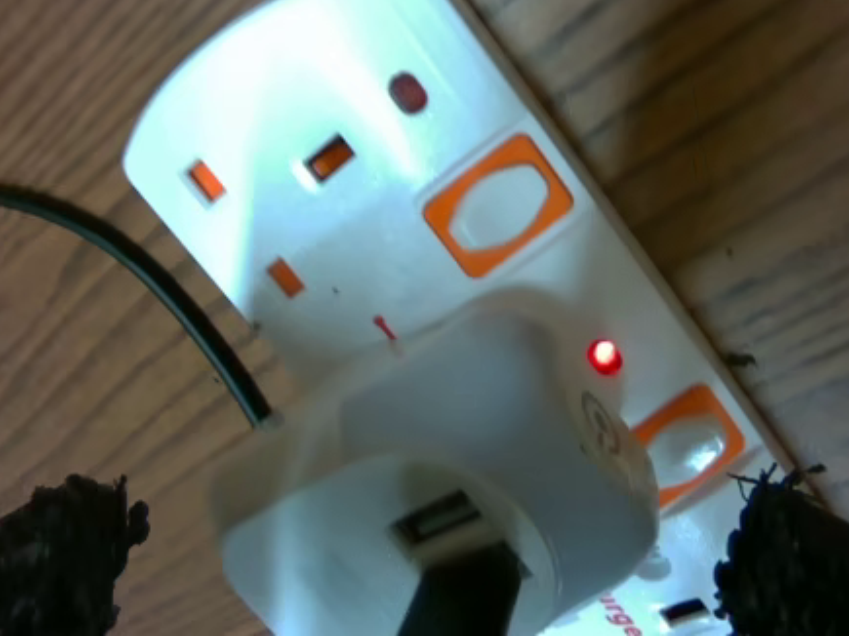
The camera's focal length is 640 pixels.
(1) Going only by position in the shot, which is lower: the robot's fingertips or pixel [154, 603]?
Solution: pixel [154, 603]
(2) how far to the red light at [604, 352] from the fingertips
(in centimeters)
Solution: roughly 3.9 centimetres
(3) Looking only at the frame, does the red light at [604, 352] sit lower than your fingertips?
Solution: no
